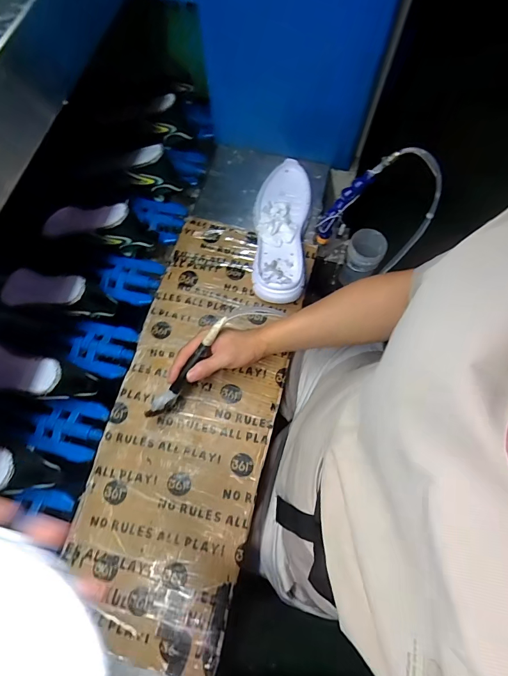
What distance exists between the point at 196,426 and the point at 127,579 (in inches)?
8.49

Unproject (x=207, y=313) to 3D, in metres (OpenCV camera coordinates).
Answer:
(-0.079, -0.042, 0.626)

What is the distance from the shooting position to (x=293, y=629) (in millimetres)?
701

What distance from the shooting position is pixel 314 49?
631 millimetres

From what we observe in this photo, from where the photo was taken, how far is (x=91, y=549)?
50.5 centimetres

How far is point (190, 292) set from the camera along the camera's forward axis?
0.64 meters

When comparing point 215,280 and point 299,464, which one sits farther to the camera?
point 215,280

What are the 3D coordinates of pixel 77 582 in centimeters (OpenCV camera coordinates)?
(-10.1, 14.0, 21.1)

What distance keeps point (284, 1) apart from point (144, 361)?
0.59 meters

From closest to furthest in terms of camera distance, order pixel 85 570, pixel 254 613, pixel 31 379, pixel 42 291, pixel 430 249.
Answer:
1. pixel 85 570
2. pixel 31 379
3. pixel 42 291
4. pixel 254 613
5. pixel 430 249

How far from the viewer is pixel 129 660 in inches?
18.32

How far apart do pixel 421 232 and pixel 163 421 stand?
51.7 cm

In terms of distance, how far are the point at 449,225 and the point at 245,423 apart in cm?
66.7

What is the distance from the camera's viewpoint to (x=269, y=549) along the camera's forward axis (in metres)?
0.57

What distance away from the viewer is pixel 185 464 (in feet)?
1.78

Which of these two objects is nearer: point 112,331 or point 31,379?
point 31,379

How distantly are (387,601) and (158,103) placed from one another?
84.9 centimetres

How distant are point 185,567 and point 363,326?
0.41 meters

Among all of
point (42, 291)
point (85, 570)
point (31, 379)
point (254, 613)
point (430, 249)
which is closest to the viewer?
point (85, 570)

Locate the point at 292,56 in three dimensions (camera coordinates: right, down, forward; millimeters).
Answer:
(68, -504, 661)

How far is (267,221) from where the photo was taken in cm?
65.4

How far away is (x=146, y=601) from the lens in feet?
1.60

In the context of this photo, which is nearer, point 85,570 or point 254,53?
point 85,570
